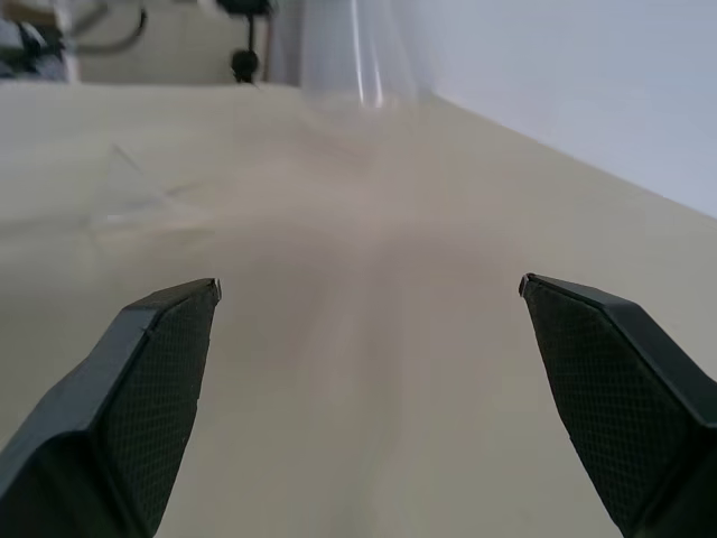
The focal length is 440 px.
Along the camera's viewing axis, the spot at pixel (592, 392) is 7 cm out.
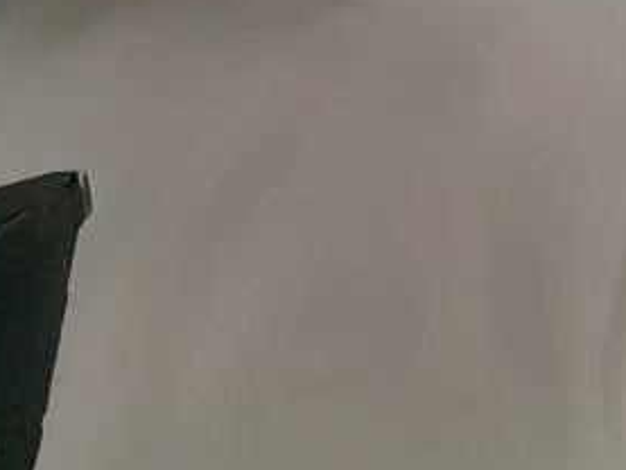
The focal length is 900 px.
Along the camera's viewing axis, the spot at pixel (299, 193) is 24 cm out.
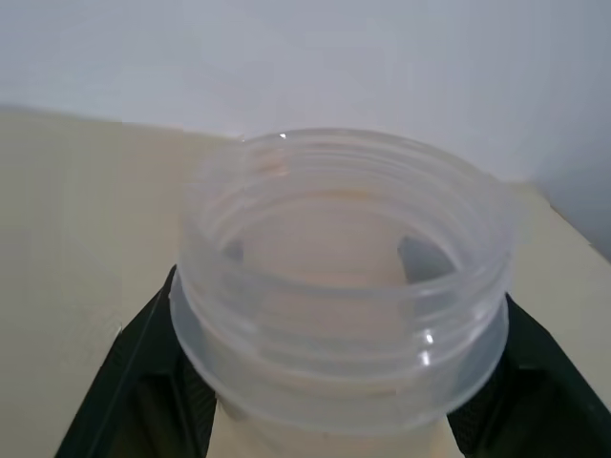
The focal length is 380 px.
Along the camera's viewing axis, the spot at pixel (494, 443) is 7 cm out.
